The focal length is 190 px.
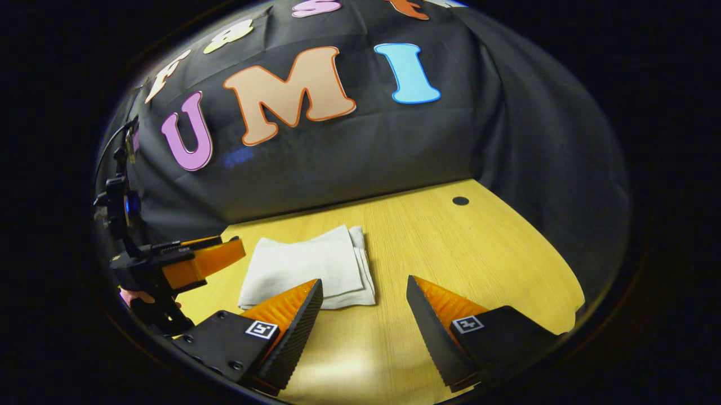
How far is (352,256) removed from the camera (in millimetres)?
357

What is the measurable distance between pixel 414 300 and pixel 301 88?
1.925 feet

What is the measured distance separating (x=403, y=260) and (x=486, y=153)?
574mm

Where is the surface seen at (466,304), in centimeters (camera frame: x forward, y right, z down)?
(8.8, 7.0, 7.3)

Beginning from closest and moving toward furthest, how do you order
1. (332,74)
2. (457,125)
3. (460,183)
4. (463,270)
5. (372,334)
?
(372,334) < (463,270) < (332,74) < (457,125) < (460,183)

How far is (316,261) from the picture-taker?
14.11 inches

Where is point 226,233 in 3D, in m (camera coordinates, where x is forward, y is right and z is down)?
(0.625, -0.587, 0.132)

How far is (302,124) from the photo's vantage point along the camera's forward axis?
18.15 inches

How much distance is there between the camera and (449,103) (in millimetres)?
448

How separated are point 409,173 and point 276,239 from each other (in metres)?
0.499

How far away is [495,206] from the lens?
0.454m

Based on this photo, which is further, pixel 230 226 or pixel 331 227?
pixel 230 226

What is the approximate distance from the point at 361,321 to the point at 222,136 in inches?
27.13

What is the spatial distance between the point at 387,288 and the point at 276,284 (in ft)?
0.763

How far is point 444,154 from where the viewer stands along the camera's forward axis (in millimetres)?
540

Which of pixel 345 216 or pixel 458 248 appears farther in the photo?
pixel 345 216

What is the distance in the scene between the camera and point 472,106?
45.0cm

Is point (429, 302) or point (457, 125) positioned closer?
point (429, 302)

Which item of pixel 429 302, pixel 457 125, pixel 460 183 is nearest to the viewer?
pixel 429 302

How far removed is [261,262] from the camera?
386 millimetres

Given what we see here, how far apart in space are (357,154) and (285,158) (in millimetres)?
225

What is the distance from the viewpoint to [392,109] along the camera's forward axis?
1.510 ft

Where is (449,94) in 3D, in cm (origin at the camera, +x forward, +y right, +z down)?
(43.4, 29.2, -42.1)
